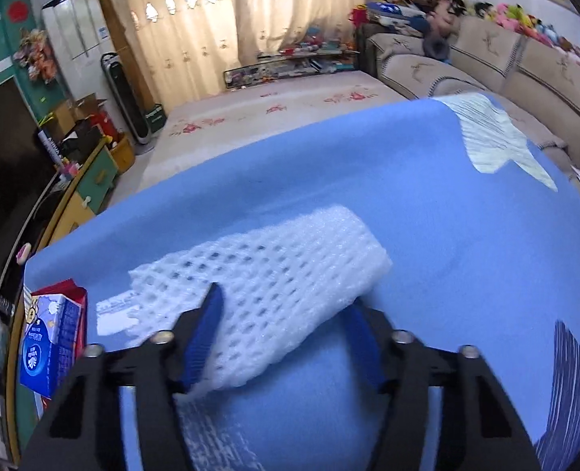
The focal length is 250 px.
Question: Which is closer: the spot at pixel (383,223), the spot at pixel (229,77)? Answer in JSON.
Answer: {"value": "spot at pixel (383,223)"}

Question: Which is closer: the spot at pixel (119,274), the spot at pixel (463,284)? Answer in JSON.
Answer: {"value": "spot at pixel (463,284)"}

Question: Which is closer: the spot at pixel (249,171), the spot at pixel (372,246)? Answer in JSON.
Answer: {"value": "spot at pixel (372,246)"}

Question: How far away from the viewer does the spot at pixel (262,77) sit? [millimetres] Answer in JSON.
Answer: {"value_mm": 1839}

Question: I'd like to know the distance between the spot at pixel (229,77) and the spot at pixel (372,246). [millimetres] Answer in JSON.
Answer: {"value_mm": 2335}

